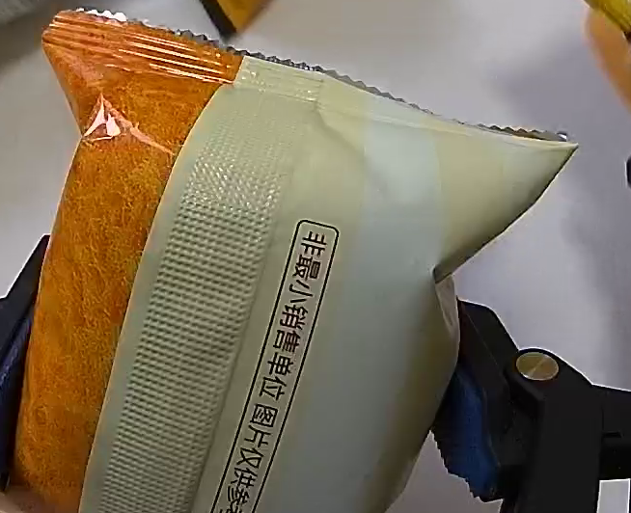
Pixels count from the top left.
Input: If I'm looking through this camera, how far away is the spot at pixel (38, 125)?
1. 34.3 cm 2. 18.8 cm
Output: 2
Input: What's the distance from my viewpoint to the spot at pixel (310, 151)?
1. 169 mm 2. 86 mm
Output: 2
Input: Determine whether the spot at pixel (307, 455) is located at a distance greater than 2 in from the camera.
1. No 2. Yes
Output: 2
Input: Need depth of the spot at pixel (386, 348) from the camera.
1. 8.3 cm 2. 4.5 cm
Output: 1
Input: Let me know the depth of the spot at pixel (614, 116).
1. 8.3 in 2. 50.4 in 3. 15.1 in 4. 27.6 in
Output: 1
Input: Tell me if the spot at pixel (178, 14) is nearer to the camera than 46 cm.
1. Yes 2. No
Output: 1
